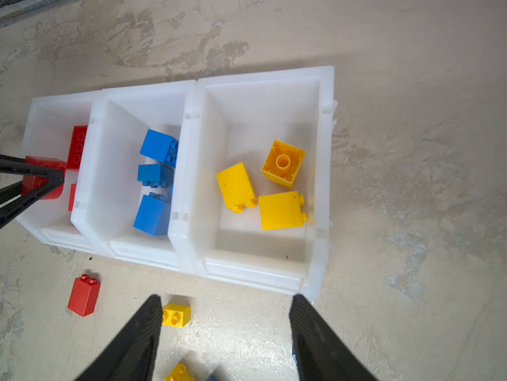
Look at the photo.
Toward the small blue brick at 161,146: must the yellow lego at 281,167 shift left or right in the frame?
=> left
Tell me if the yellow brick at 281,212 is on the right or left side of the gripper as shown in the photo.
=> right
What vertical direction in the picture is the yellow brick at 281,212 from the small blue brick at 161,146, up or down?
=> down
